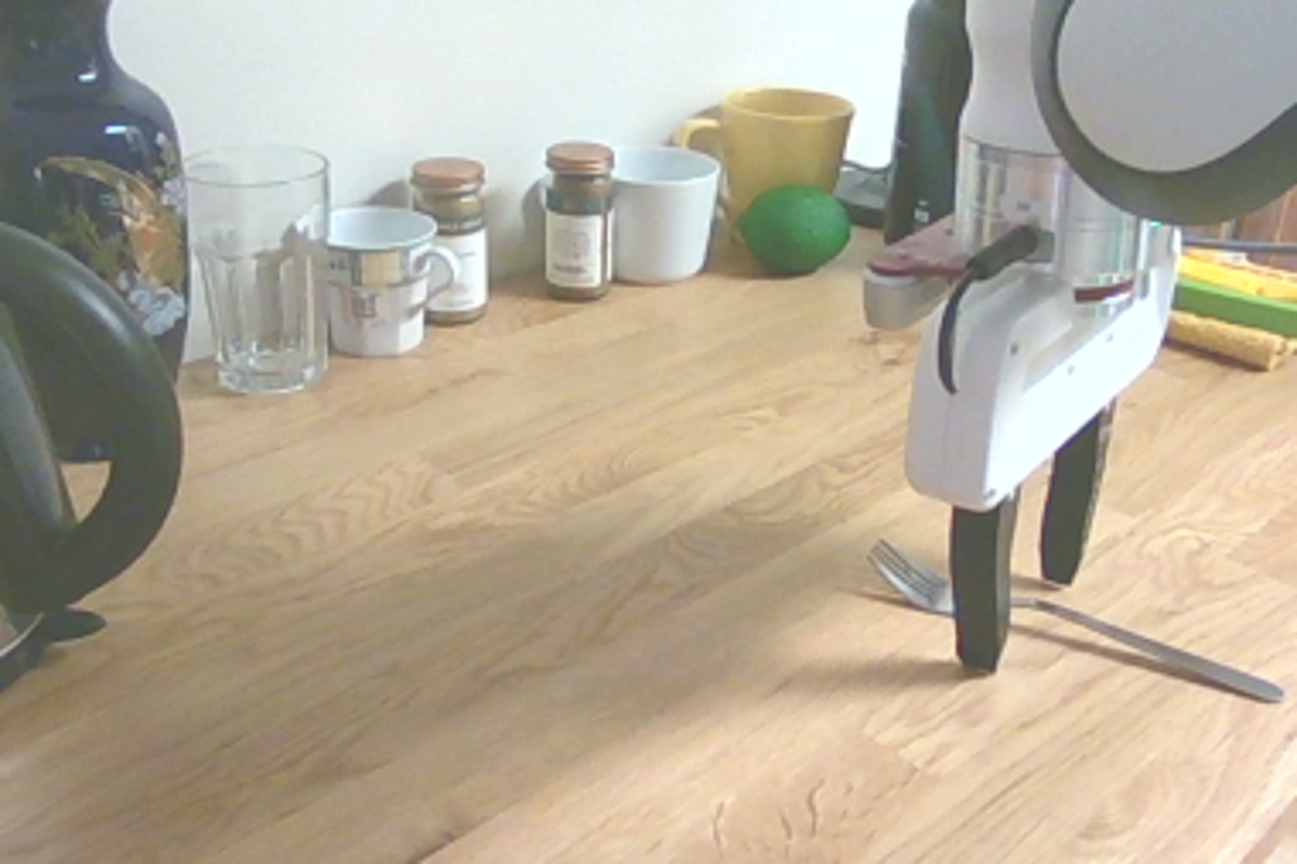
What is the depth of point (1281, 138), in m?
0.363
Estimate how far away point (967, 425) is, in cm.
48.9
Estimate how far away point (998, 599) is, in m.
0.560
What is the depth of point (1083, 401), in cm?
56.2
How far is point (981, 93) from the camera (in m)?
0.517
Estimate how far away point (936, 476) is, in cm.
50.2
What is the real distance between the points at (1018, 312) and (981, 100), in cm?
9.0
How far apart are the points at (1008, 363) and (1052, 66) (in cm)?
12.5
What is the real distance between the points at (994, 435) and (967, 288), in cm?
5.5
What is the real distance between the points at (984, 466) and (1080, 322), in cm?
9.4
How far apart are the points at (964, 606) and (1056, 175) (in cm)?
19.0
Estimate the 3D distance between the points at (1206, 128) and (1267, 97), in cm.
1.7
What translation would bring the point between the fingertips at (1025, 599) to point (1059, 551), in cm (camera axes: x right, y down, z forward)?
2.4, -1.9, 2.7
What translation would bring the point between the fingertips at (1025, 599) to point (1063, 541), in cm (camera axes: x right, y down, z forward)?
2.4, -2.4, 2.4
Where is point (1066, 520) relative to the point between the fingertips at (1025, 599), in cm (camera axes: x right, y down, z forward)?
2.5, -3.4, 1.9
